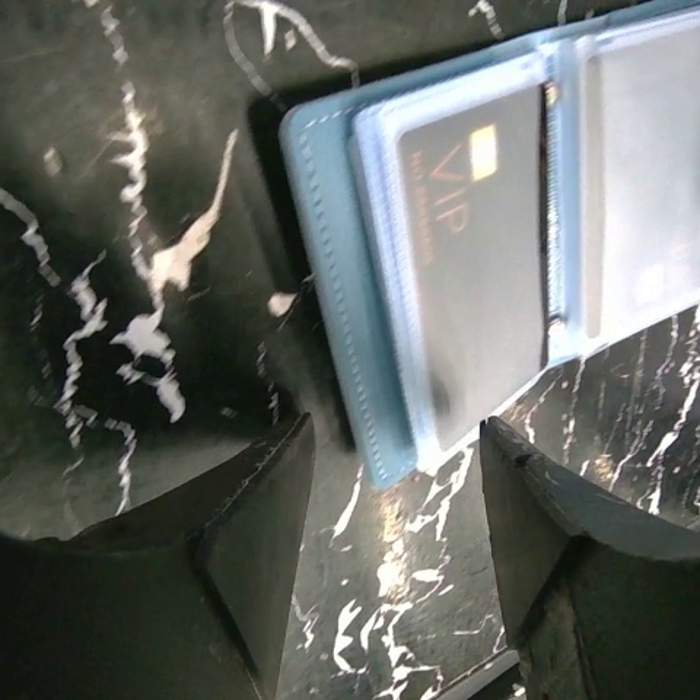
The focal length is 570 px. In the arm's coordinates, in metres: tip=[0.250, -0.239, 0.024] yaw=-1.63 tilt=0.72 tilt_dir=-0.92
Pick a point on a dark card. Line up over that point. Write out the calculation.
Dark card: pixel (471, 164)
Going straight down, the gripper lands at: (390, 426)
Gap right in the image: about 0.018 m
Gap up in the image: about 0.066 m
Image right, in the arm's axes = (cos(yaw), sin(yaw)) = (cos(-1.63), sin(-1.63)) = (-0.059, -0.998)
Image up, in the arm's axes = (-sin(yaw), cos(yaw)) = (0.998, -0.059)
Move = gap right * image right + gap up * image up = 0.018 * (-0.059, -0.998) + 0.066 * (0.998, -0.059) = (0.065, -0.022) m
Goal = tip + move = (0.250, -0.239) + (0.065, -0.022) = (0.315, -0.261) m
Distance to move = sqrt(0.065^2 + (-0.022)^2) = 0.069 m
Lined up already (within 0.02 m)? 0.069 >= 0.02, so no
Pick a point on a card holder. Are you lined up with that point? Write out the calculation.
Card holder: pixel (445, 320)
Going straight down, the gripper lands at: (390, 426)
Gap right in the image: about 0.012 m
Gap up in the image: about 0.030 m
Image right, in the arm's axes = (cos(yaw), sin(yaw)) = (cos(-1.63), sin(-1.63)) = (-0.059, -0.998)
Image up, in the arm's axes = (-sin(yaw), cos(yaw)) = (0.998, -0.059)
Move = gap right * image right + gap up * image up = 0.012 * (-0.059, -0.998) + 0.030 * (0.998, -0.059) = (0.029, -0.014) m
Goal = tip + move = (0.250, -0.239) + (0.029, -0.014) = (0.279, -0.253) m
Distance to move = sqrt(0.029^2 + (-0.014)^2) = 0.032 m
Lined up (within 0.02 m)? 0.032 >= 0.02, so no
